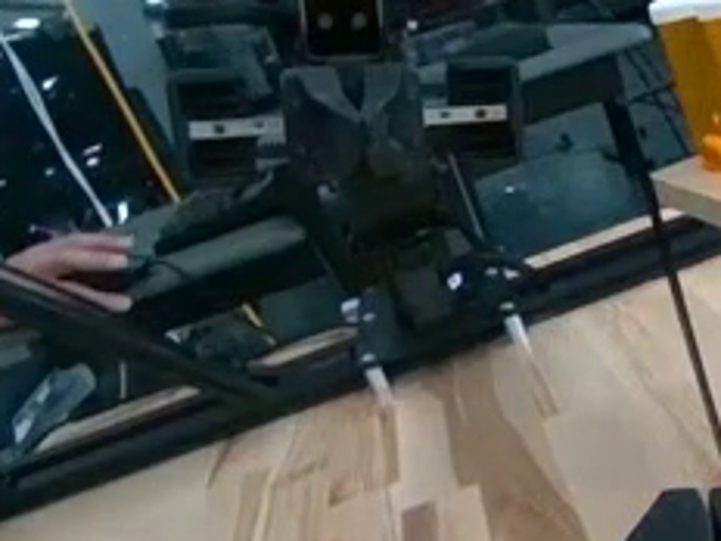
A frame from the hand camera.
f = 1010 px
Input: ok so point (346,492) and point (377,247), which one is further away from the camera in this shot
Output: Point (377,247)
Input: What's the length of the vector from point (346,492) to point (262,113)?
Output: 8in
Input: how far between point (439,138) and point (10,157)
Output: 132in
Input: How far is point (125,110) located from point (505,94)?
Output: 128in
Input: Is the distance from the camera to point (439,138) greater than the distance to point (10,157)?
Output: No
Input: Point (505,94) — depth?
Output: 24in
Input: Determine whether point (262,113) is positioned at a distance of less than 10in from the camera.
Output: No
Input: Work out how far point (125,110) is from the camera's viewpoint.
Output: 146in
